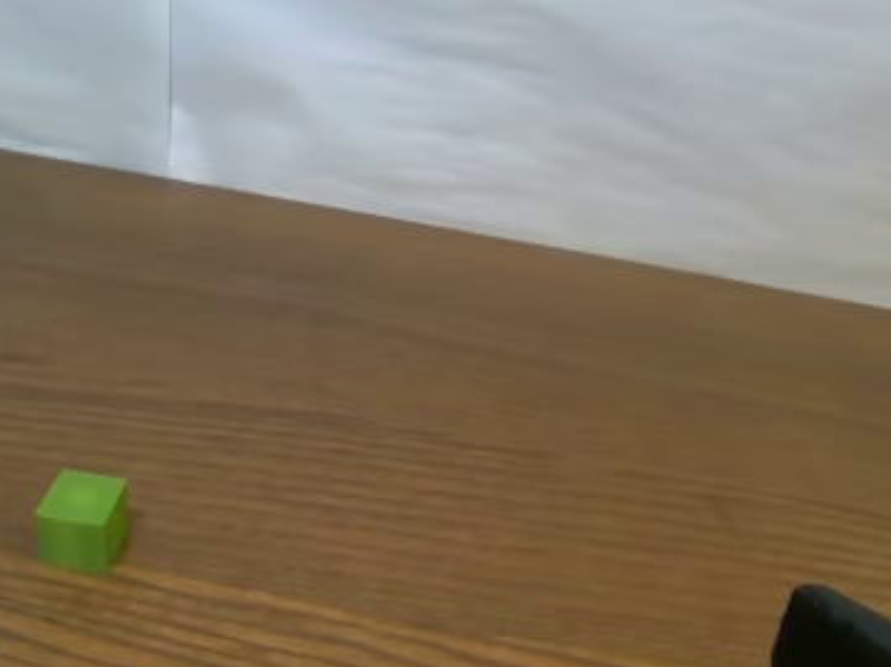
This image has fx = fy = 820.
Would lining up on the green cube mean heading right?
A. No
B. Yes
A.
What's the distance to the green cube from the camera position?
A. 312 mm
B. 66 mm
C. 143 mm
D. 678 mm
A.
